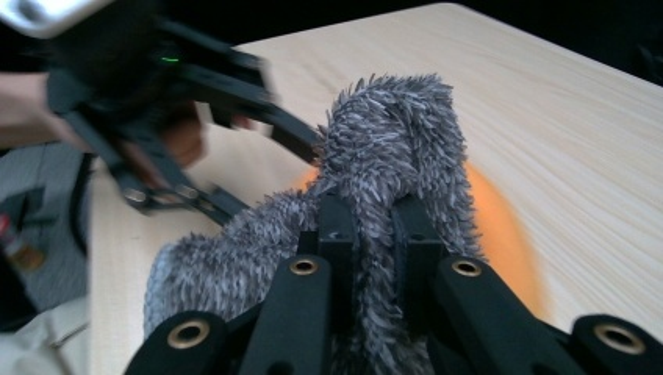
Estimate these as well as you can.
Please compute the straight-line distance between the grey fuzzy cover near x=391, y=149 and point x=171, y=205.
(A) 11.6 cm
(B) 22.0 cm
(C) 6.1 cm
(D) 42.0 cm
-> (A) 11.6 cm
Need depth of point x=171, y=205 from the camera.
(A) 16.0 cm
(B) 28.5 cm
-> (A) 16.0 cm
What is the distance between point x=169, y=63 and point x=602, y=278, measured point to point?
(A) 29.4 cm
(B) 13.9 cm
-> (A) 29.4 cm
Between point x=211, y=344 and point x=64, y=189, how much farther out is the latter?
(A) 122.2 cm
(B) 78.0 cm
-> (A) 122.2 cm
In this picture, how far from the camera is the grey fuzzy cover near x=391, y=149?
(A) 3.4 cm
(B) 9.3 cm
(C) 15.5 cm
(D) 5.6 cm
-> (B) 9.3 cm
Depth of point x=169, y=63 from the viewer?
(A) 9.9 cm
(B) 17.3 cm
-> (B) 17.3 cm
Compute the depth of point x=202, y=64 in camera coordinates.
(A) 18.8 cm
(B) 34.2 cm
-> (A) 18.8 cm
Determine the distance from point x=399, y=303 to point x=64, y=189.
(A) 458.5 cm
(B) 321.1 cm
(C) 157.5 cm
(D) 224.9 cm
-> (C) 157.5 cm
